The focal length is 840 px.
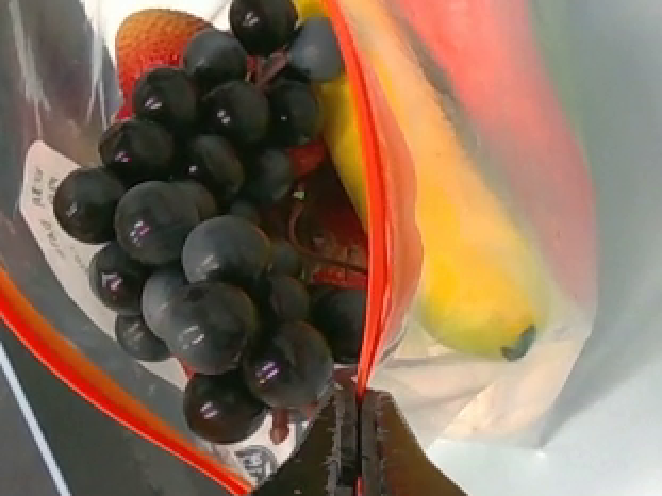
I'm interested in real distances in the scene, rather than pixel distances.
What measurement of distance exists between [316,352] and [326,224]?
0.188 feet

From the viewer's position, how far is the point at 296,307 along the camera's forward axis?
209 mm

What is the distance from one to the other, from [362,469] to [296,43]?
0.560 feet

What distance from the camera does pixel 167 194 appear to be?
212mm

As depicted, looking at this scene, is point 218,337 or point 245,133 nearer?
point 218,337

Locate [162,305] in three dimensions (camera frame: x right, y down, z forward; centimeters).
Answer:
(-4.0, 1.4, 20.0)

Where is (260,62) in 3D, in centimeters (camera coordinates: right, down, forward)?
(-2.1, -5.5, 25.7)

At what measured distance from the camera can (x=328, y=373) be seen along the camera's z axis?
0.660ft

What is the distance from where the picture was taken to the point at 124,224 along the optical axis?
210mm

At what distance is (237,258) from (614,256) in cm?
21.4

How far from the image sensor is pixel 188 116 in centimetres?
23.4

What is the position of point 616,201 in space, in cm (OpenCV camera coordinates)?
(12.2, -2.0, 36.1)

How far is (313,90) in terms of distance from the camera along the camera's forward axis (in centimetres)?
25.1

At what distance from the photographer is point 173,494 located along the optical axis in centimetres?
46.8

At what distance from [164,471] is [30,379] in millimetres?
112

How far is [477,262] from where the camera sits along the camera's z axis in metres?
0.199

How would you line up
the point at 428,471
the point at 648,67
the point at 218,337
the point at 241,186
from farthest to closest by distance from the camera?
1. the point at 648,67
2. the point at 241,186
3. the point at 218,337
4. the point at 428,471

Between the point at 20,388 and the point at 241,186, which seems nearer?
the point at 241,186

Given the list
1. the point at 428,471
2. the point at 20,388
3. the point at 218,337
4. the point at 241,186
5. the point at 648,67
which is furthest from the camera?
the point at 20,388

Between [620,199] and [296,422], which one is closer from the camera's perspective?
[296,422]

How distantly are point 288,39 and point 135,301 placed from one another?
0.308 ft

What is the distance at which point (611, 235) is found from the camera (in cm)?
36.1
